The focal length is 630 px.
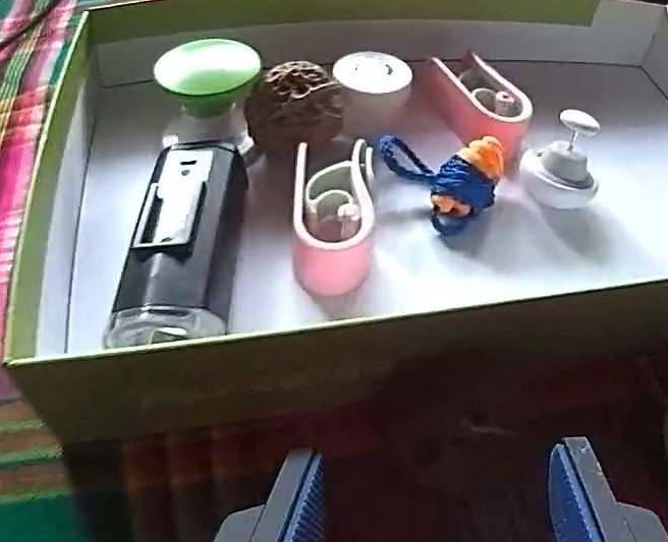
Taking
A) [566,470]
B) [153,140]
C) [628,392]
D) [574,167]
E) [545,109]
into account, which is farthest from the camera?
[545,109]

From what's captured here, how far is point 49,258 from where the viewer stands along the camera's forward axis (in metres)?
0.148

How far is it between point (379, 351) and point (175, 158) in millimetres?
84

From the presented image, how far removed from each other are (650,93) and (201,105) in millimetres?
190

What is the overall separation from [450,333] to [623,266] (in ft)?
0.274

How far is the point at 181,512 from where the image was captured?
0.130 meters

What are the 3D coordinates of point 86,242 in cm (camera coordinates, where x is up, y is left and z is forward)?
(0.9, 7.4, 17.6)

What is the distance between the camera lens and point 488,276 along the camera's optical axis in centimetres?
17.3

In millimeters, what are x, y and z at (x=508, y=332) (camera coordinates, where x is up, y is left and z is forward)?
(-13, -38, 132)

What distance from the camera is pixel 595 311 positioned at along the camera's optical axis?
0.133 m

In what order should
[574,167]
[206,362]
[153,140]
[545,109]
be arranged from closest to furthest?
[206,362]
[574,167]
[153,140]
[545,109]

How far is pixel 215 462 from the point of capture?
5.39 inches

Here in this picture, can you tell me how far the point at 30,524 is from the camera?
12.5 cm

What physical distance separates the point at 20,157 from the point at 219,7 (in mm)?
88

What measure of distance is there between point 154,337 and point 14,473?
2.02 inches

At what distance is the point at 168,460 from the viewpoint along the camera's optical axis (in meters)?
0.136

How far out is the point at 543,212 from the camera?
0.191m

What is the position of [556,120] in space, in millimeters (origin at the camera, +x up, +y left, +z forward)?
(58, -83, 223)

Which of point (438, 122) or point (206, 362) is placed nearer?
point (206, 362)

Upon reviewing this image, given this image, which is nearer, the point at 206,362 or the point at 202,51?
the point at 206,362

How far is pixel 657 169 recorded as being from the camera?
8.26 inches

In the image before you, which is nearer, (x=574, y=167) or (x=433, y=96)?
(x=574, y=167)

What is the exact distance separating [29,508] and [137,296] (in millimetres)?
57
